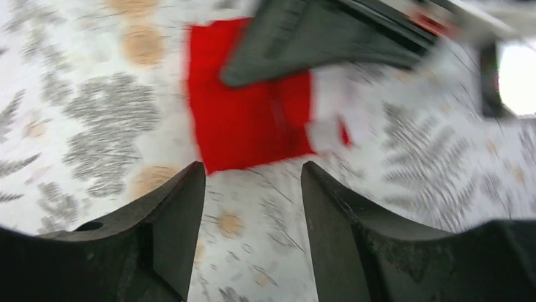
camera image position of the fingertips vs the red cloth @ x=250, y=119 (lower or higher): lower
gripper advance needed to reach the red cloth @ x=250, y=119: 7.3 cm
